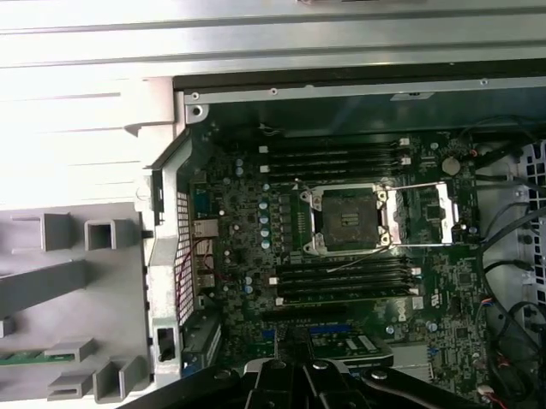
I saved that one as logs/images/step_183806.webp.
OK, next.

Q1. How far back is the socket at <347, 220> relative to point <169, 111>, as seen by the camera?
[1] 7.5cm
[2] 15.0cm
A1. [2]

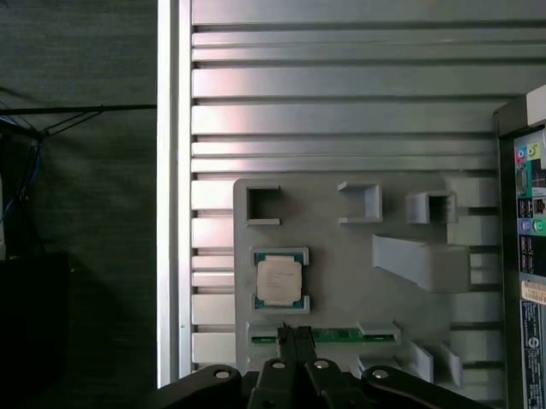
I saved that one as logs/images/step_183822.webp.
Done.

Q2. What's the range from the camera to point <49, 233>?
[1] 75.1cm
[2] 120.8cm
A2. [2]

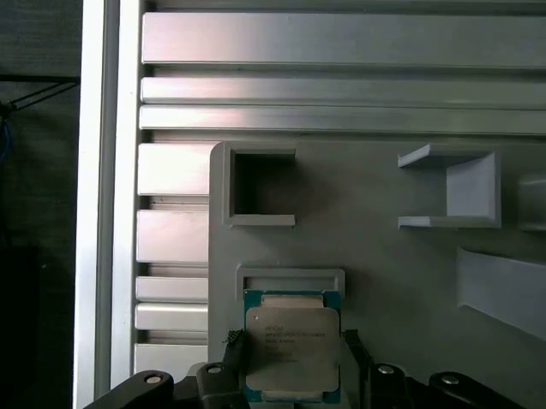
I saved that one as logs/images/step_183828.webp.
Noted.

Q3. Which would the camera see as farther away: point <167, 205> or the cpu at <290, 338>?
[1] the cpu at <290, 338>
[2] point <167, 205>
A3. [2]

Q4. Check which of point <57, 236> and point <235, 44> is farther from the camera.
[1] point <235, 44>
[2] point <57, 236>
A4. [2]

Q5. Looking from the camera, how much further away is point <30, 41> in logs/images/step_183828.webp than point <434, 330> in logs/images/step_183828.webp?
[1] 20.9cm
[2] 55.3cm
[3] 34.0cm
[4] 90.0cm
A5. [4]

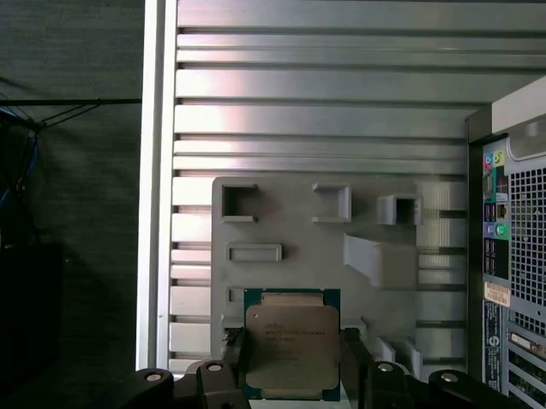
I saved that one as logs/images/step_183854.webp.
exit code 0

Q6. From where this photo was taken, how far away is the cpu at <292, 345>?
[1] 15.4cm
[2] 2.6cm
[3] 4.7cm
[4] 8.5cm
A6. [1]

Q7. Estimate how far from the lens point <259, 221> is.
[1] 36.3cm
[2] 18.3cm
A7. [1]

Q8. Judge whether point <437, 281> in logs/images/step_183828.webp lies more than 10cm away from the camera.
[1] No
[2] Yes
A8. [2]

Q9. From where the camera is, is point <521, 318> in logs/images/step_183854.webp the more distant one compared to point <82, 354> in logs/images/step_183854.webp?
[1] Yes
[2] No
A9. [2]

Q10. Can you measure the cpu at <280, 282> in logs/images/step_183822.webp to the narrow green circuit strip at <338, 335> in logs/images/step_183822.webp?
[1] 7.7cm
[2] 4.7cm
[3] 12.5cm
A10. [1]

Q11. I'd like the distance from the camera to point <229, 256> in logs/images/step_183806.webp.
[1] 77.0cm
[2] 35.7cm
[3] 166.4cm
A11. [2]

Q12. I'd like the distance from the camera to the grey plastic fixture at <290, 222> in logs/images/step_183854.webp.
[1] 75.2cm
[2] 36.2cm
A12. [2]

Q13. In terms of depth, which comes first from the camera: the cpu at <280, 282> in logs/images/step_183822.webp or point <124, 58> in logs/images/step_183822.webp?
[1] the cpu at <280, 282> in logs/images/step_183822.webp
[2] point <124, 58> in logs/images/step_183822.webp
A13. [1]

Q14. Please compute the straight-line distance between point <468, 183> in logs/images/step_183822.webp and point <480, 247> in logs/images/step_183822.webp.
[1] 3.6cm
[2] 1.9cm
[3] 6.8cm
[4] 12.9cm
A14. [3]

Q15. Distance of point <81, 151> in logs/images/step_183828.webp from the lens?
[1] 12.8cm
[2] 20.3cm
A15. [2]

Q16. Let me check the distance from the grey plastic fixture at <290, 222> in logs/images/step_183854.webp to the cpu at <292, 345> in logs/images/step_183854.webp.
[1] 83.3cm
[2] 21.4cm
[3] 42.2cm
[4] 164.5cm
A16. [2]

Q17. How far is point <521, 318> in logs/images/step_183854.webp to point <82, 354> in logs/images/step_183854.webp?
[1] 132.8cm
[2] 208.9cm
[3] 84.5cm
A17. [1]

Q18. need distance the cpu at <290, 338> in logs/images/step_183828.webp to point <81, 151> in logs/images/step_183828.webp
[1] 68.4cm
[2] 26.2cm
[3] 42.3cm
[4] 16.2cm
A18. [4]

